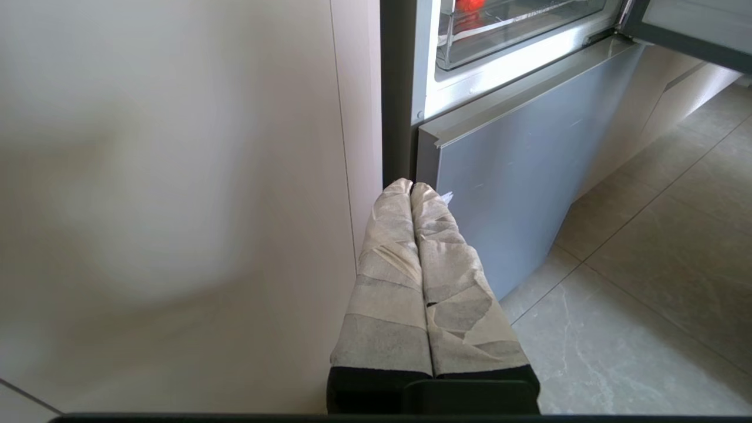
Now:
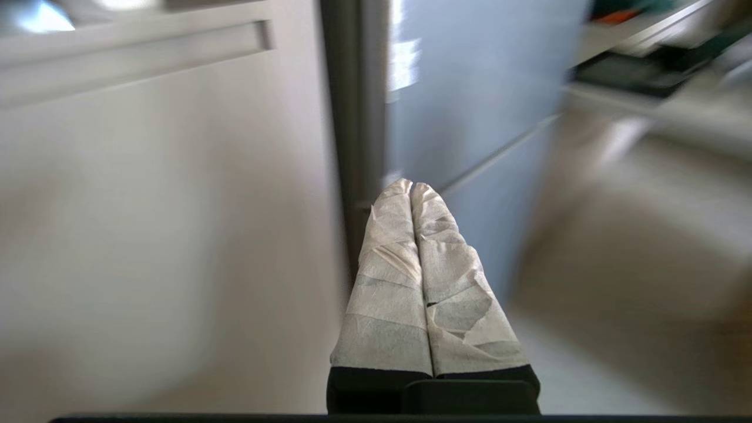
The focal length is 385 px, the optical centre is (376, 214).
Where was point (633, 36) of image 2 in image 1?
out of view
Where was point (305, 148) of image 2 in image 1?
[351, 33]
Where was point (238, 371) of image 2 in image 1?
[270, 283]
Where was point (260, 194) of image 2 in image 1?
[298, 84]
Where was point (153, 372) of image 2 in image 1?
[182, 270]
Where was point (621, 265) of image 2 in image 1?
[690, 226]
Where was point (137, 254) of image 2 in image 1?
[160, 134]
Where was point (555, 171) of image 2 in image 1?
[629, 114]
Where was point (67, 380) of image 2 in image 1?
[95, 263]
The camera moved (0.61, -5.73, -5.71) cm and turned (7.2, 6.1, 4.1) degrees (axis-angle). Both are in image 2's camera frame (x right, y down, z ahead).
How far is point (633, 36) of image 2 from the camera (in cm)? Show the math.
Match in image 1: out of view, so can't triangulate
Depth by eye ≈ 138.7 cm
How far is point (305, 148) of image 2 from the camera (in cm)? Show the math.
Match in image 1: (351, 33)
Lens distortion: small
With the camera's turn undone = (351, 33) rotated by (-7.2, -6.1, -4.1) degrees = (301, 91)
Disparity in y = 91 - 148 = -57 px
Pixels from centre = 91 - 214 = -123 px
Depth = (focal length · move down - pixels from centre · move ahead) / disparity = (385 · (-5.73) - (-123) · (-5.71)) / (-57) = (-2206.05 - 702.33) / (-57) = -2908.38 / (-57) = 51.0 cm
